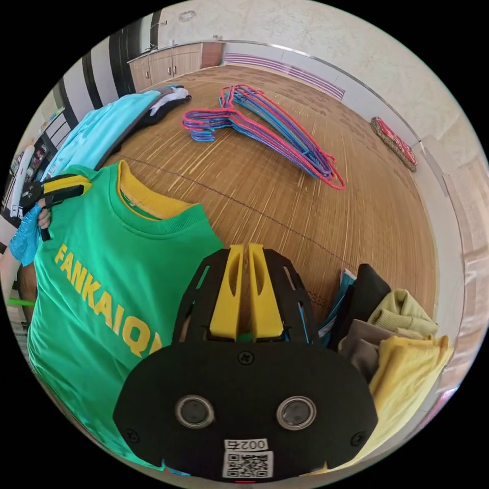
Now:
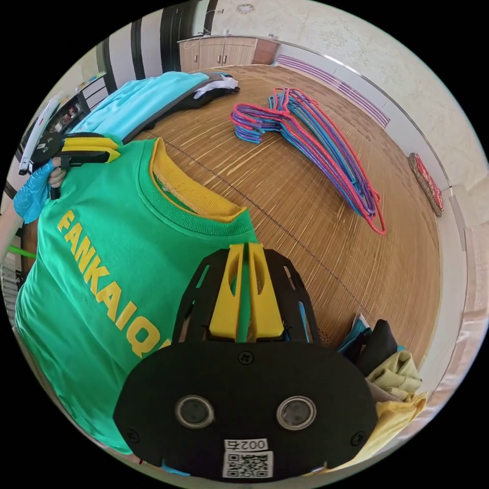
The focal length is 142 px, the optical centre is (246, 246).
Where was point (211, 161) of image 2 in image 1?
[174, 166]
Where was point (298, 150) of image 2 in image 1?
[250, 138]
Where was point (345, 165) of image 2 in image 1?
[296, 140]
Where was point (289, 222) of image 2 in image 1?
[251, 199]
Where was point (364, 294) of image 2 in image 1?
[344, 250]
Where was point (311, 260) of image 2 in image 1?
[279, 227]
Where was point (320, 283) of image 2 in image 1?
[293, 247]
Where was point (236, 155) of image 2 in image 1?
[195, 155]
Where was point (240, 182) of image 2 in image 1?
[201, 176]
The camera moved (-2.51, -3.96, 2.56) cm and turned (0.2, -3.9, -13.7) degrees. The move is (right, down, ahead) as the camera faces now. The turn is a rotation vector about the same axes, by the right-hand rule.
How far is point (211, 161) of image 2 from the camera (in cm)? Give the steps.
Match in image 1: (174, 166)
Lens distortion: too large to triangulate
Depth ~ 23.4 cm
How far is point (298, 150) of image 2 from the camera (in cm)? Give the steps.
Match in image 1: (250, 138)
Lens distortion: too large to triangulate
Depth ~ 28.5 cm
